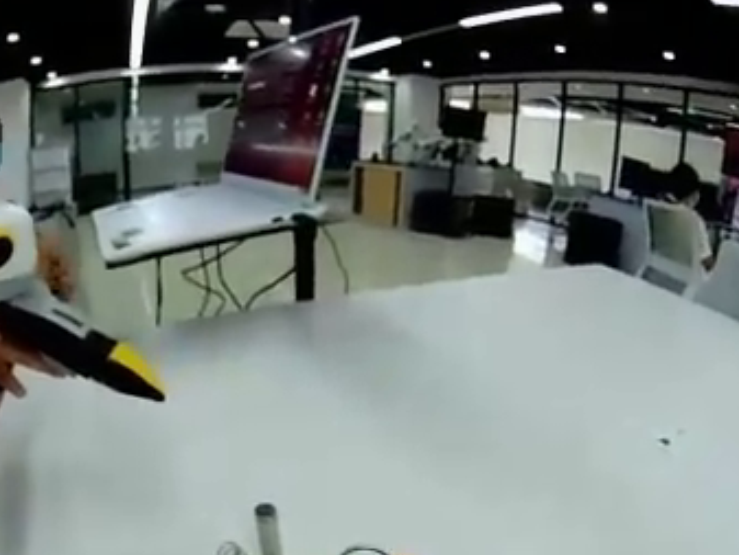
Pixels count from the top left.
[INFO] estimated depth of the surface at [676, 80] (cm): 442
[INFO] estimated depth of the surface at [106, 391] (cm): 42
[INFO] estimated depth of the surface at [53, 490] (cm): 27
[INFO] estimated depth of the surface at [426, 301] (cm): 73
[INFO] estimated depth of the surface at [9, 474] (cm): 28
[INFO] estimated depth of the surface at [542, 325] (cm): 66
